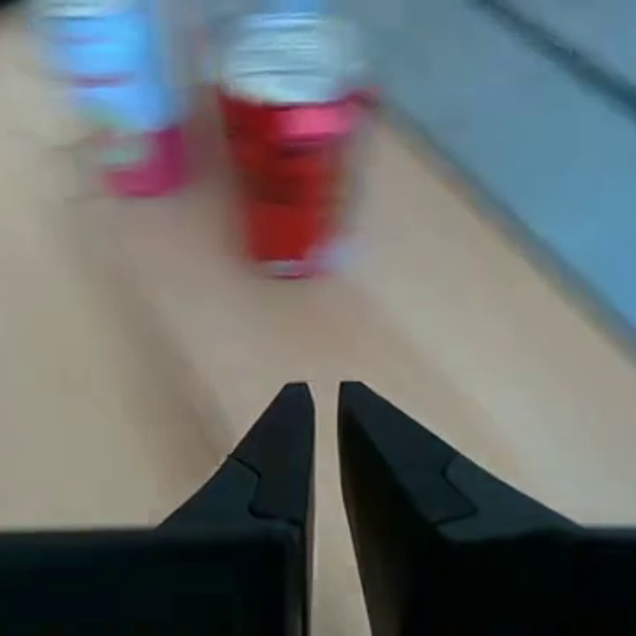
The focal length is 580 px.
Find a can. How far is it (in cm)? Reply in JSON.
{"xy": [106, 37], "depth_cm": 25.8}
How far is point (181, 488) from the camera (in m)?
0.315
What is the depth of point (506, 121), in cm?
158.9
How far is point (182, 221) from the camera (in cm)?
34.6
